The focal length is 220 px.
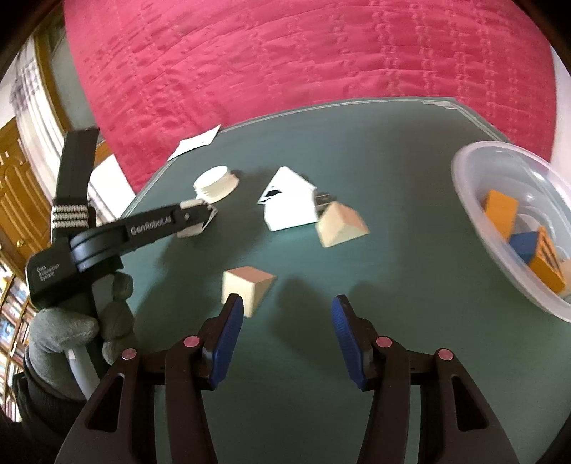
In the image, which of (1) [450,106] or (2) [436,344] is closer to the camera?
(2) [436,344]

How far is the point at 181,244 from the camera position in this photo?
0.24 m

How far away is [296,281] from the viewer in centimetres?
16.2

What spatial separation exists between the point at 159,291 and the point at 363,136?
0.34 meters

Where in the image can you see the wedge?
[246, 289]

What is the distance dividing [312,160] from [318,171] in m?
0.03

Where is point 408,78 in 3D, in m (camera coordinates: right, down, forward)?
(0.290, -0.387, 0.352)

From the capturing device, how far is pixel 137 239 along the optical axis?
0.355 feet

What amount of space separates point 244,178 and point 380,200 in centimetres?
18.4

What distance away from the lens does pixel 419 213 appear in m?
0.17

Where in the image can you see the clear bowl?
(475, 200)

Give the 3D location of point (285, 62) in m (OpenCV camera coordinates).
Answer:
(-0.002, -0.426, 0.395)

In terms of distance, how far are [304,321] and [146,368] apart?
0.10 meters

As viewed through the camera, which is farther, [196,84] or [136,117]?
[136,117]

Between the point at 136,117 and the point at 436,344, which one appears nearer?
the point at 436,344

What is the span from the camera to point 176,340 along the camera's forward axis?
0.503 feet

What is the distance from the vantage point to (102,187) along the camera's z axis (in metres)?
1.25

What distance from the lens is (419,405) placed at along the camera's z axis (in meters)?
0.08

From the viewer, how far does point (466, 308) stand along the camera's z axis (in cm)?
10.5
